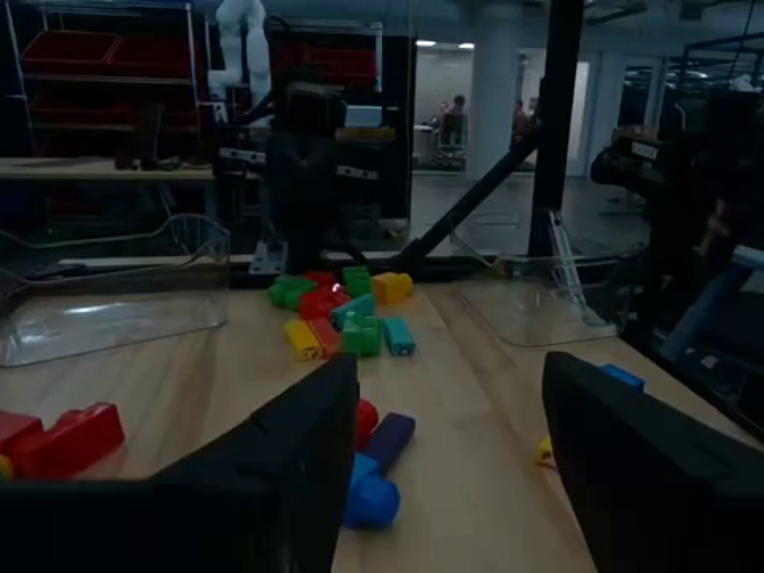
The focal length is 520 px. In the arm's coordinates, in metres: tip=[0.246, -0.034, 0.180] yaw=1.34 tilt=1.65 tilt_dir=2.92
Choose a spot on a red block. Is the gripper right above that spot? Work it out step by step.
Red block: pixel (62, 451)
Where the gripper would land: below the picture
Offset right in the picture ≈ -0.245 m
Offset up in the picture ≈ 0.203 m
Picture right, in the arm's axes = (cos(yaw), sin(yaw)) = (cos(1.34), sin(1.34)) = (0.229, 0.973)
Picture up, in the arm's axes = (-sin(yaw), cos(yaw)) = (-0.973, 0.229)
Move = offset right × picture right + offset up × picture up = -0.245 × (0.229, 0.973) + 0.203 × (-0.973, 0.229) = (-0.254, -0.192) m
New position = tip + move = (0.246, -0.034) + (-0.254, -0.192) = (-0.008, -0.226) m
Distance to move = √((-0.254)² + (-0.192)²) = 0.318 m
Lined up (within 0.02 m)? 0.318 ≥ 0.02, so no
